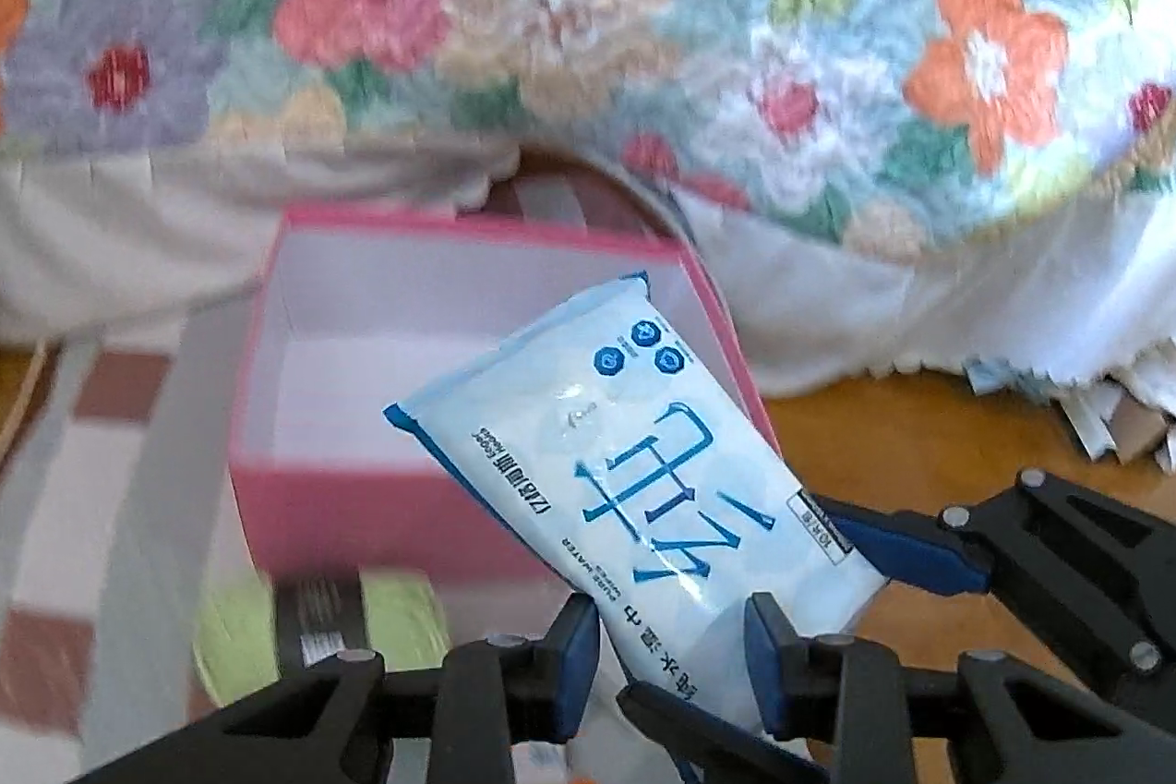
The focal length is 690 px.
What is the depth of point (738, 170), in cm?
44.0
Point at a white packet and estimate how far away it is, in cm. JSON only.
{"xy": [593, 432], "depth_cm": 15.3}
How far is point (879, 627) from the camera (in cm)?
47.3
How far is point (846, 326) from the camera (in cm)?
52.8
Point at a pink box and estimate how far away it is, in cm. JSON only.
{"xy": [372, 303], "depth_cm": 43.3}
